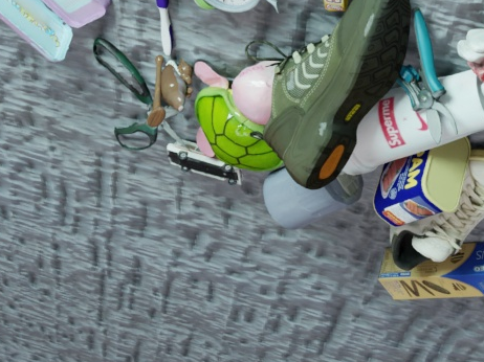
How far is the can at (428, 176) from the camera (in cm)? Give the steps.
Opposite edges: (373, 202), (467, 171)
Physical size ≈ 11.9 cm
Size in the image = √((467 − 373)² + (202 − 171)²) = 99 px
Focal length ≈ 960 px
Distance from the camera = focal length × physical size / size in the image = 960 × 11.9 / 99 = 115.4 cm
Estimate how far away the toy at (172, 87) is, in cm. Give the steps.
Opposite edges: (163, 56), (153, 127)
Physical size ≈ 9.0 cm
Size in the image = √((163 − 153)² + (127 − 56)²) = 72 px
Distance from the camera = focal length × physical size / size in the image = 960 × 9.0 / 72 = 120.0 cm
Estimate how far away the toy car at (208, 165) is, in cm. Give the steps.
Opposite edges: (167, 143), (236, 184)
Physical size ≈ 11.1 cm
Size in the image = √((236 − 167)² + (184 − 143)²) = 80 px
Distance from the camera = focal length × physical size / size in the image = 960 × 11.1 / 80 = 133.2 cm
